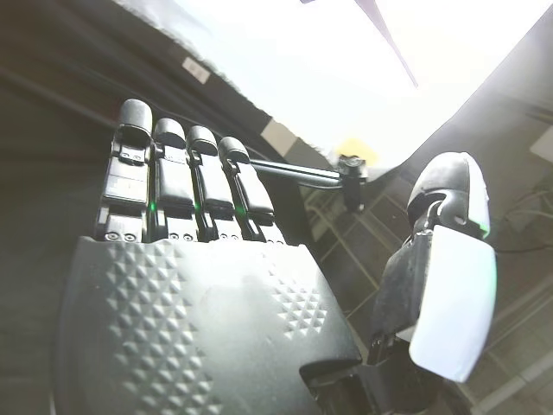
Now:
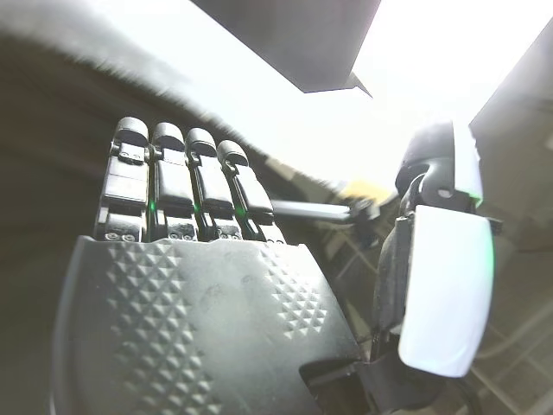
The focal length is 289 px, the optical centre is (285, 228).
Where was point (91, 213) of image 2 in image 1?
[76, 150]
